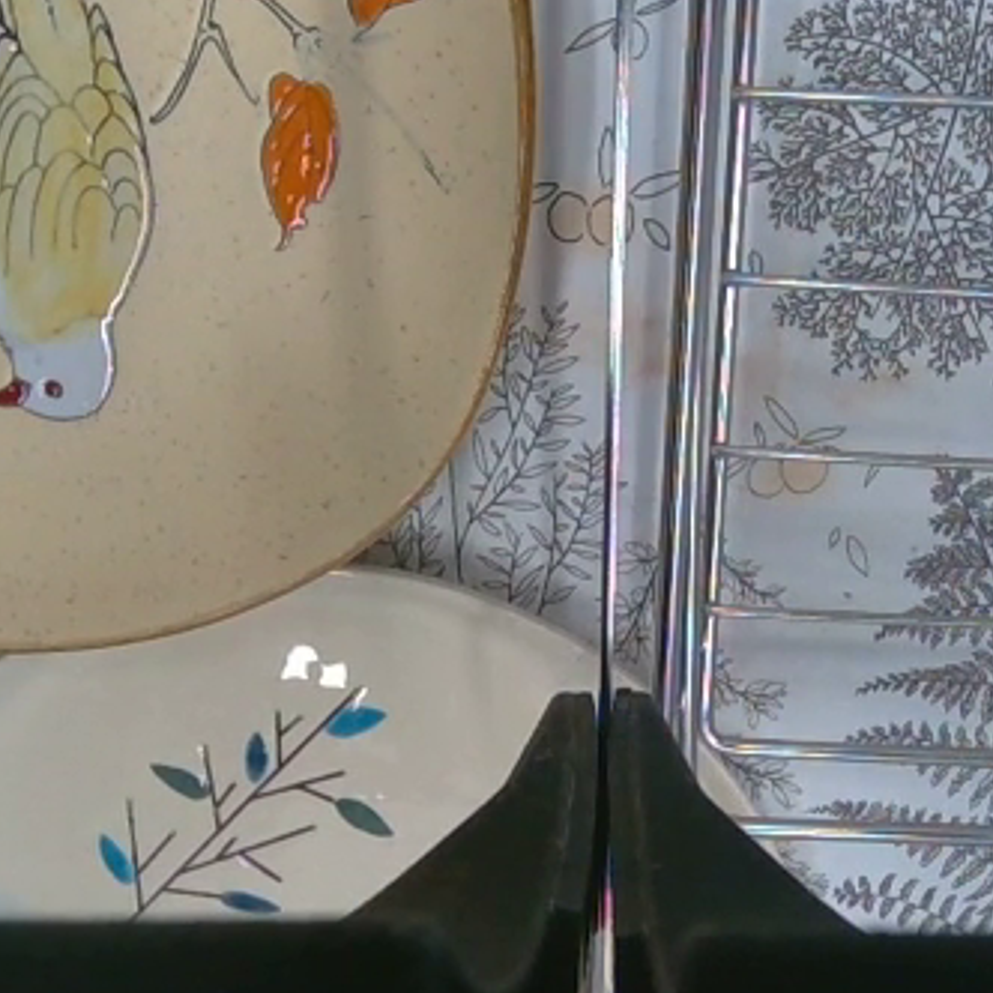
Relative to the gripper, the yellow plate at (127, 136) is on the left.
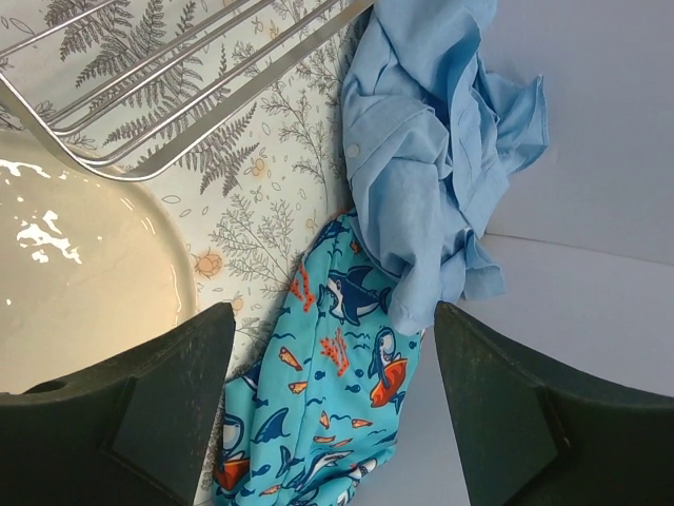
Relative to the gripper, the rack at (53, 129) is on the left.
